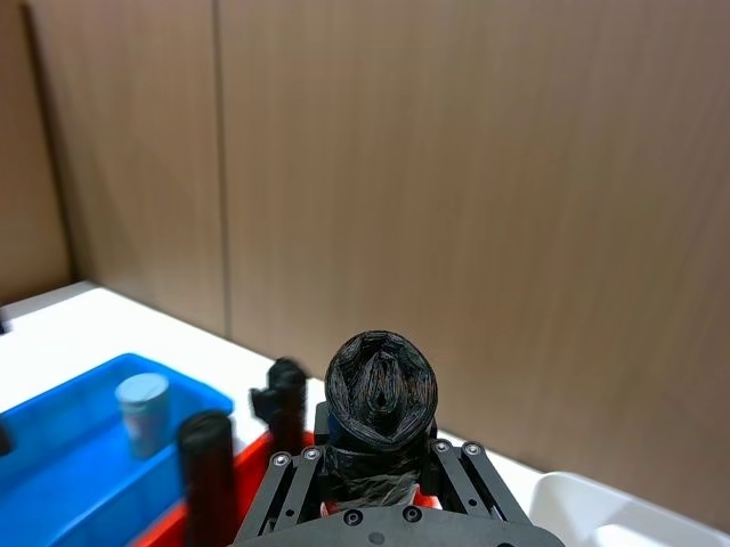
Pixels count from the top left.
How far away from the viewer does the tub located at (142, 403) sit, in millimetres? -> 451 millimetres
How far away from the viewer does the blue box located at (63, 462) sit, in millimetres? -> 472 millimetres
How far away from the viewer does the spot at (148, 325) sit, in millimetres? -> 739 millimetres
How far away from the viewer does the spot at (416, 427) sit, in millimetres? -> 132 millimetres
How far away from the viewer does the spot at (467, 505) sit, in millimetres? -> 120 millimetres
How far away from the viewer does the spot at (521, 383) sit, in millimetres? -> 499 millimetres
